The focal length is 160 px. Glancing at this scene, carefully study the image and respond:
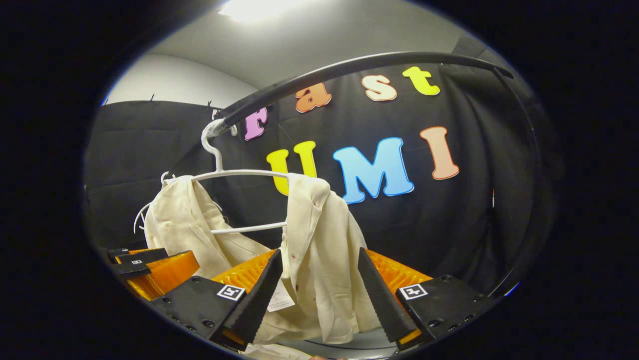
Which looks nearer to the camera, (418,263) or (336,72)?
(336,72)

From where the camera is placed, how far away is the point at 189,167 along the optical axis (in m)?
0.80

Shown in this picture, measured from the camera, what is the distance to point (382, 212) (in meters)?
0.72

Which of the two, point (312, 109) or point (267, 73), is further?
point (267, 73)

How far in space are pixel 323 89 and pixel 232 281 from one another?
98.8 centimetres

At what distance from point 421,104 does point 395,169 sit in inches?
17.70

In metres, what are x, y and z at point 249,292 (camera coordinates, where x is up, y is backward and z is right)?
(-0.075, -0.069, -0.044)

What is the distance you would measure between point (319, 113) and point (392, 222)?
0.74 m

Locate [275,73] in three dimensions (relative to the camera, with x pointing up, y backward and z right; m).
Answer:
(2.044, -1.939, -0.739)

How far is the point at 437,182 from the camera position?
632 millimetres

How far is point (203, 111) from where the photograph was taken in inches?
36.29

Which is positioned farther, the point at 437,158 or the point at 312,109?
the point at 312,109

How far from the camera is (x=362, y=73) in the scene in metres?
0.71

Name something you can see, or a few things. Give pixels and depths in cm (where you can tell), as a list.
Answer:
- hanger (240, 172)
- rail (349, 68): 9.7 cm

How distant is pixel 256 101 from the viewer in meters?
0.14

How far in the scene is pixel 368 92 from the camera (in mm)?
708

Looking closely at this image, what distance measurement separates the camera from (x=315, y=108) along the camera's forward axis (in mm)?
795

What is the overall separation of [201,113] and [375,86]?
1.28m
